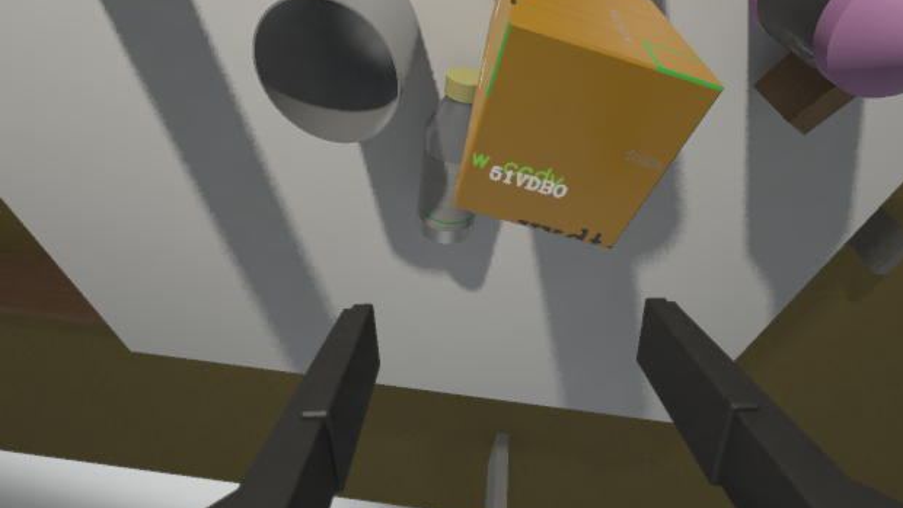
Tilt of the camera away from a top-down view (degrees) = 45
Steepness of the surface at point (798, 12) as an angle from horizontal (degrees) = 90
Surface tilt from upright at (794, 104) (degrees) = 1
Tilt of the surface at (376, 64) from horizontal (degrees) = 0
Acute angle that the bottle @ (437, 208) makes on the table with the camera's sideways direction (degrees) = 83
